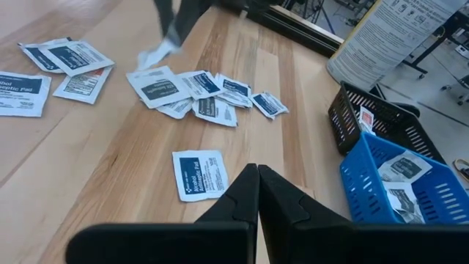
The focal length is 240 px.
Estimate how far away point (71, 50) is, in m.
0.250
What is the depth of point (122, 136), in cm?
21.5
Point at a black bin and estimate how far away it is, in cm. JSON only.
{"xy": [398, 127], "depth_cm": 40.0}
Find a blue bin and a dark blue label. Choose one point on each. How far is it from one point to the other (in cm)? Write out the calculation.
Blue bin: pixel (438, 190), depth ≈ 30.9 cm
Dark blue label: pixel (193, 179), depth ≈ 21.7 cm
Offset across the image ≈ 30.7 cm
Depth offset = 30.9 − 21.7 = 9.2 cm
Total distance = √(offset across the image² + depth offset²) = √(30.7² + 9.2²) = 32.0 cm
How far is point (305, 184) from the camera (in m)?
0.269
